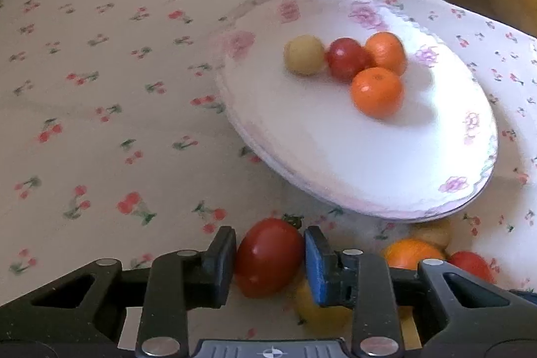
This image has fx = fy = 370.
1. The white flowered plate near (x=420, y=164) is fixed in place; which horizontal direction should the tan round fruit near (x=304, y=52) be shifted to reach it?
A. right
B. left
A
2. With the gripper camera view in mind, would the tan round fruit near (x=304, y=52) be narrower than 13 mm?
A. No
B. Yes
A
3. Relative to where the small red tomato near (x=346, y=57) is in the frame, is the white flowered plate near (x=420, y=164) up or down?
A. down
B. up
A
4. If you start at the tan round fruit near (x=304, y=52) and move toward the white flowered plate near (x=420, y=164) in the picture, do you go down or up?
A. down
B. up
A
